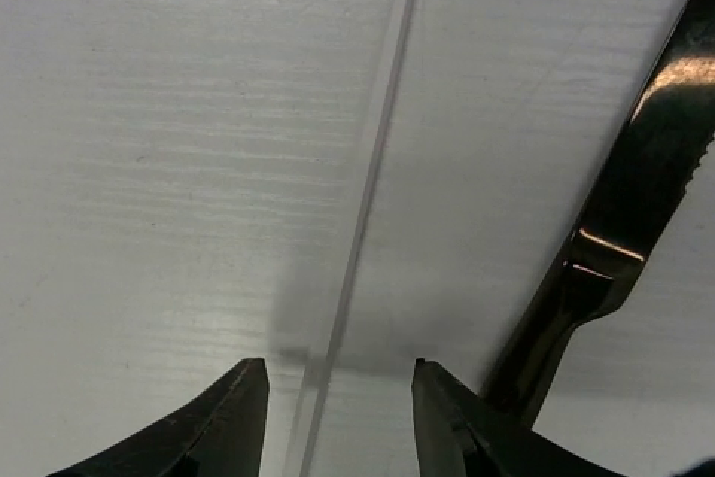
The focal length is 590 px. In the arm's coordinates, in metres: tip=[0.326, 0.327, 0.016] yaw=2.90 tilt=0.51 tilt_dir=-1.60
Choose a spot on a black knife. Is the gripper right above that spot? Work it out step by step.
Black knife: pixel (708, 54)
Spot straight below the gripper: (341, 357)
Gap right in the picture ~ 0.078 m
Gap up in the picture ~ 0.074 m
Picture right, in the arm's axes = (cos(yaw), sin(yaw)) = (cos(2.90), sin(2.90)) = (-0.971, 0.239)
Picture up, in the arm's axes = (-sin(yaw), cos(yaw)) = (-0.239, -0.971)
Move = gap right * picture right + gap up * picture up = 0.078 * (-0.971, 0.239) + 0.074 * (-0.239, -0.971) = (-0.093, -0.053) m
Target = tip + move = (0.326, 0.327) + (-0.093, -0.053) = (0.233, 0.274) m
Length of the move = sqrt((-0.093)**2 + (-0.053)**2) = 0.107 m
Lined up (within 0.02 m)? 0.107 >= 0.02, so no
